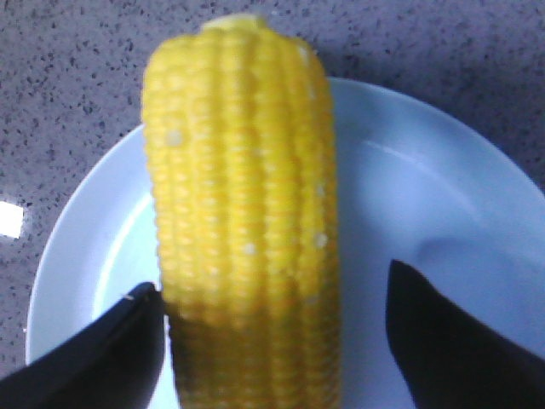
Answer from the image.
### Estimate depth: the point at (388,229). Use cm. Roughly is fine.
14

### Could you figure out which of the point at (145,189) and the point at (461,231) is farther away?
point at (145,189)

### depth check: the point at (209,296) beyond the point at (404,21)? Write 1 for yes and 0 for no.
0

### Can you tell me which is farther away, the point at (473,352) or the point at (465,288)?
point at (465,288)

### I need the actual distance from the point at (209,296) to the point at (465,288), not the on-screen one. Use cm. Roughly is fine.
9

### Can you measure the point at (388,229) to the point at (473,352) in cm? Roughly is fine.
7

